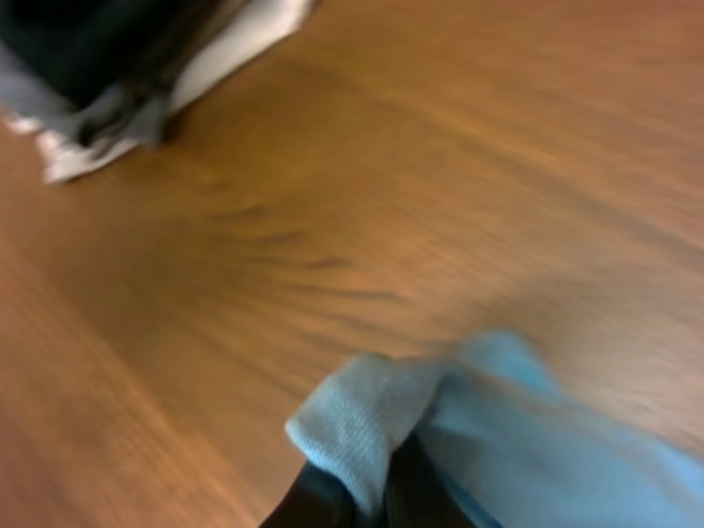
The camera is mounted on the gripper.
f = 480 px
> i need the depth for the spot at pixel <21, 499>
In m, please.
0.276
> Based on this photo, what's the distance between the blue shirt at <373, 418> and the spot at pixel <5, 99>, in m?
0.342
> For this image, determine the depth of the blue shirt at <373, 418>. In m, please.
0.086
